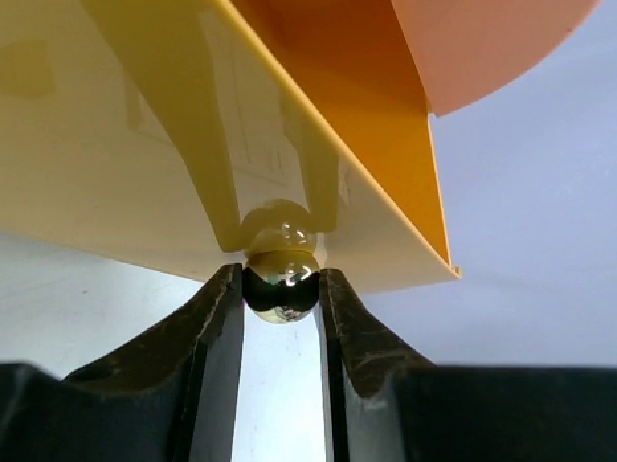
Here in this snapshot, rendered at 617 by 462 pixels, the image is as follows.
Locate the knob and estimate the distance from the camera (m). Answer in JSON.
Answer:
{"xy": [281, 279], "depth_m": 0.141}

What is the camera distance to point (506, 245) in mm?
536

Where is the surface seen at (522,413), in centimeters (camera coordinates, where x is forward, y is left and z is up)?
(3.3, -1.3, -1.1)

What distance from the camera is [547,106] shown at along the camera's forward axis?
1.647 feet

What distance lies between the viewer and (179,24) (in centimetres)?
6.4

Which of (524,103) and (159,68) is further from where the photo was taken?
(524,103)

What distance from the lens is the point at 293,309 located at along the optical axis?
14.3cm

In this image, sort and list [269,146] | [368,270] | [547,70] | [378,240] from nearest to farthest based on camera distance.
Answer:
[269,146] < [378,240] < [368,270] < [547,70]

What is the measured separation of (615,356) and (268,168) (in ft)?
1.796

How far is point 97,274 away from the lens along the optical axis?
26.3 centimetres

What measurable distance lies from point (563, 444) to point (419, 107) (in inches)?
9.29

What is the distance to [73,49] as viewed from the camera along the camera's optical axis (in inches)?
2.64

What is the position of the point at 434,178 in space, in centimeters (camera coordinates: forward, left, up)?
(24.4, -5.9, 2.5)

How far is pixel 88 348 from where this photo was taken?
0.249 metres

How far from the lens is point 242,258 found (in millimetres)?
160

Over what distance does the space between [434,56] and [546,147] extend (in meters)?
0.356

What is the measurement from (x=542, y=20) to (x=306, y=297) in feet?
0.438

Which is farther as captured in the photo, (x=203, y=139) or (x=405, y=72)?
(x=405, y=72)
